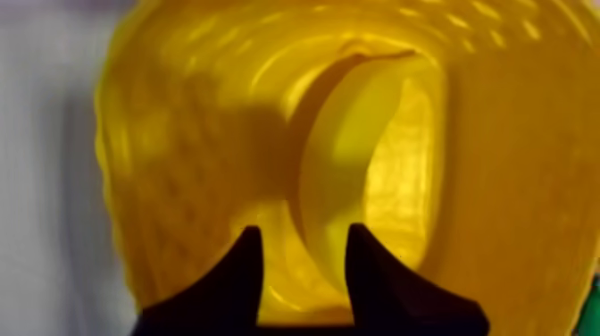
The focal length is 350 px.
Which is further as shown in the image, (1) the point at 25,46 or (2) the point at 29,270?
(2) the point at 29,270

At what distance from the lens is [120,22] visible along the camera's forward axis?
189mm

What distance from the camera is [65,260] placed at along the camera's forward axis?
8.80 inches

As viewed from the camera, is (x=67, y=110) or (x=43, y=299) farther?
(x=43, y=299)

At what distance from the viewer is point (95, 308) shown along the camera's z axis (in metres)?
0.233

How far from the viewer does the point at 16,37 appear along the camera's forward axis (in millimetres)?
186

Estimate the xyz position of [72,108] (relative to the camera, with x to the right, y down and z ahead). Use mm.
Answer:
(-158, -43, 200)

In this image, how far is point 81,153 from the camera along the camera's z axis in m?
0.207

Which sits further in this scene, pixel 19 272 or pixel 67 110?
pixel 19 272

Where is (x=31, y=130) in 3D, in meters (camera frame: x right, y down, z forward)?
(-0.203, -0.031, 0.202)

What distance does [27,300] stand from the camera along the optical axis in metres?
0.232

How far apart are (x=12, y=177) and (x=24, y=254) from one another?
0.225 feet

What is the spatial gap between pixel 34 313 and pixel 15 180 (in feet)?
0.428

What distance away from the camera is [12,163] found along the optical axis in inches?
8.13

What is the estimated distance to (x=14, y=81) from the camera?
0.634 ft

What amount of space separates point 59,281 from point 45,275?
0.015 metres

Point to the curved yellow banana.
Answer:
(353, 171)

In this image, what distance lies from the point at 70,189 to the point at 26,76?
0.315ft
